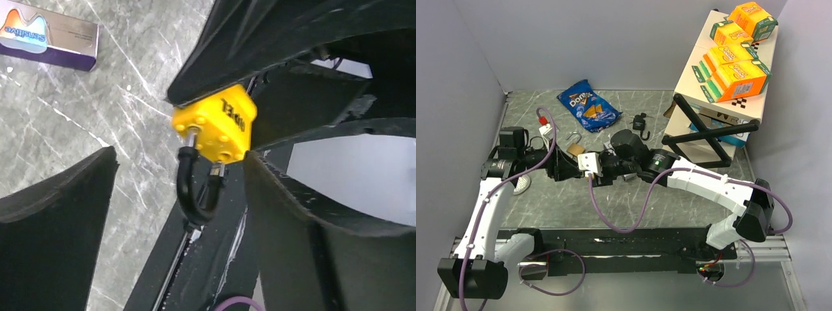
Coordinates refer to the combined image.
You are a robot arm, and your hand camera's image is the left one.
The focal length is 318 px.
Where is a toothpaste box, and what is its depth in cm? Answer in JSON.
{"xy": [15, 23], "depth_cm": 34.1}
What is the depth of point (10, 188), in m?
0.325
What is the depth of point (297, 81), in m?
0.187
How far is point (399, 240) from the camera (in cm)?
4.2
